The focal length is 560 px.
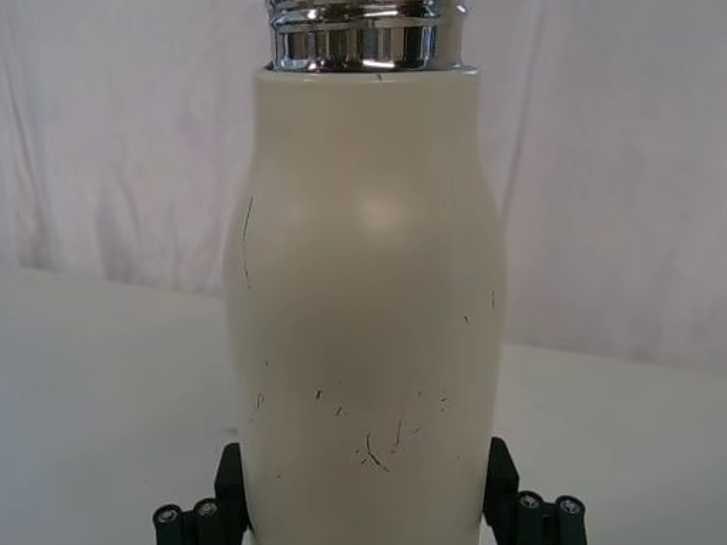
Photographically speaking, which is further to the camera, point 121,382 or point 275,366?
point 121,382

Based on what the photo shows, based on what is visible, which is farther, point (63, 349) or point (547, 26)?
point (63, 349)

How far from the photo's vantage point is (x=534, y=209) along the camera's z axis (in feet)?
1.442

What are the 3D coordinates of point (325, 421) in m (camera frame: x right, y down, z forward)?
(-0.009, 0.033, 0.124)

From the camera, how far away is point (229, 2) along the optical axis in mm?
471

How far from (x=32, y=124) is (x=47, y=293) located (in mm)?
201

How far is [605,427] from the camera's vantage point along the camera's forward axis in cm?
33.2

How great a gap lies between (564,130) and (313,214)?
351mm

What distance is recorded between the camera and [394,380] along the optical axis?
0.393 feet

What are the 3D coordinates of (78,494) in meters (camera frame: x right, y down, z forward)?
(-0.148, 0.115, 0.282)

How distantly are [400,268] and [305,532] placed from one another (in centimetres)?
7.4

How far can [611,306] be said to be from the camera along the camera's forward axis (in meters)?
0.448

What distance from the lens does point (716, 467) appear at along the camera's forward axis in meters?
0.298

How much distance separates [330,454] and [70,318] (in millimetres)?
435

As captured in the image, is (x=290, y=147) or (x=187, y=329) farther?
(x=187, y=329)

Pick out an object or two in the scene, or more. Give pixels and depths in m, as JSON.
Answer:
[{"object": "thermos", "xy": [367, 353], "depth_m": 0.117}]

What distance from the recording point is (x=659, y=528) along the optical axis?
0.852ft

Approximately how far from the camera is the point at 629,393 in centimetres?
36.4
